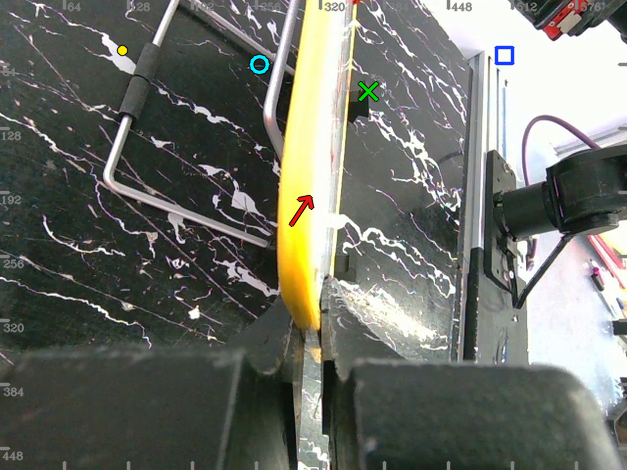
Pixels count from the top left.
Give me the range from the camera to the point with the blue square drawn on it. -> 64.3 cm.
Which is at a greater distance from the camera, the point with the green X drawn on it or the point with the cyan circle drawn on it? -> The point with the green X drawn on it.
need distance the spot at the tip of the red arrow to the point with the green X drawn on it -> 33.4 cm.
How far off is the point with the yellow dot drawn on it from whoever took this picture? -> 22.4 cm.
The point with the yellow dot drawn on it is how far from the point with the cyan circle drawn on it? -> 10.1 cm.
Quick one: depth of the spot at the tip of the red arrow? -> 8.3 cm.
